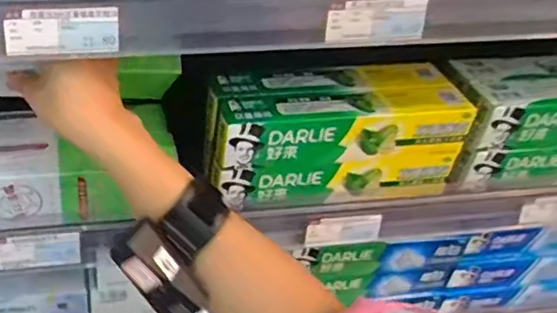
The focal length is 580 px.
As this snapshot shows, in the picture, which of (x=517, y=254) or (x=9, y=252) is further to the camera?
(x=517, y=254)

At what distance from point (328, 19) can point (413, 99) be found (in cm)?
16.9

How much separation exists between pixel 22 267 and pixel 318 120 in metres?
0.29

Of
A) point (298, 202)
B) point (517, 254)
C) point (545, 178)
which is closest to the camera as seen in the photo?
point (298, 202)

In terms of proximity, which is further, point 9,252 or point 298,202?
point 298,202

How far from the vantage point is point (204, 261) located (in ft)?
1.32

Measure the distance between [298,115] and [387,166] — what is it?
0.373 ft

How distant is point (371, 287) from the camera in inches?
28.92

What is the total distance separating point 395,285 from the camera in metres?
0.75

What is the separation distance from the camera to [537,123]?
0.61m

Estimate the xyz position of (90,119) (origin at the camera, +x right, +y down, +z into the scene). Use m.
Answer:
(-0.128, -0.025, 0.378)

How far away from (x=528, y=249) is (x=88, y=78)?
613 millimetres

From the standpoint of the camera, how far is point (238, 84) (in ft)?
1.74

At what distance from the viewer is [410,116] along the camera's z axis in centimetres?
54.5

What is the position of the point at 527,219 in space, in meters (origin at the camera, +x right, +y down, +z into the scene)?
(0.254, 0.064, 0.691)

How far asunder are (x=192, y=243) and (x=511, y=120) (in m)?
0.34

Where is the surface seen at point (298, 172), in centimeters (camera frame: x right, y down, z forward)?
(1.4, 1.4, 54.0)

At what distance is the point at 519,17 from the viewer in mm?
495

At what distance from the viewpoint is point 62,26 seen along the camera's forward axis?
353 mm

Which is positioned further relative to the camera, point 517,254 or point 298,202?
point 517,254

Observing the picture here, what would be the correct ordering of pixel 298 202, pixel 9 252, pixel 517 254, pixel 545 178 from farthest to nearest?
pixel 517 254, pixel 545 178, pixel 298 202, pixel 9 252

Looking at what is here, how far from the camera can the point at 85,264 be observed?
0.52 metres

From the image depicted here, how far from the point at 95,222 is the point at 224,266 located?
0.15 metres
